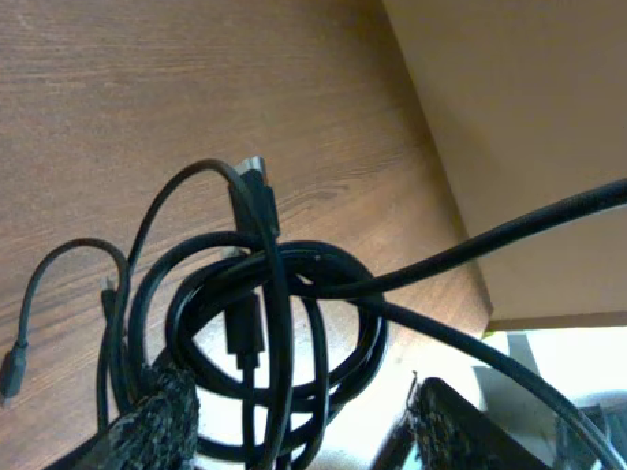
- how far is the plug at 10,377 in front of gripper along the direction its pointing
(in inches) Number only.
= 5.3
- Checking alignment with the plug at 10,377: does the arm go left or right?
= left
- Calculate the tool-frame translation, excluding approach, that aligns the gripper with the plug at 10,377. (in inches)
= left: 7.4 / down: 4.8
